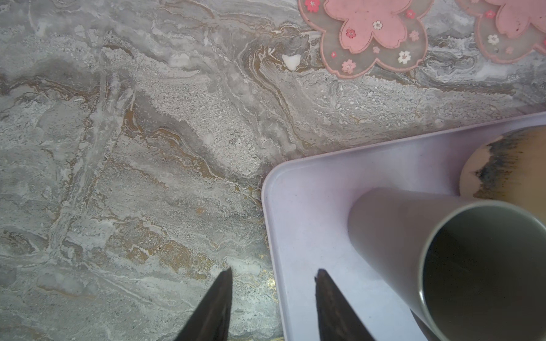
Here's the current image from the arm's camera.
- Can you tell how far the spot at (422, 83) is from the camera?
A) 23 centimeters B) 47 centimeters C) 11 centimeters
- A
- Compute the norm of the vector from the spot at (120, 37) to the spot at (366, 126).
A) 30 centimeters B) 15 centimeters
- A
- From the viewpoint of this shot, is the spot at (285, 277) under 10 centimeters away?
A) Yes B) No
- B
- how far is it the spot at (341, 121) to the spot at (254, 324)
A) 198 centimeters B) 23 centimeters C) 47 centimeters D) 97 centimeters
- B
- Between the spot at (422, 83) and the spot at (179, 75), how far is it?
A) 28 centimeters B) 43 centimeters
- A
- What's the camera's distance to the spot at (254, 324)?
A) 42 centimeters B) 13 centimeters C) 23 centimeters
- C
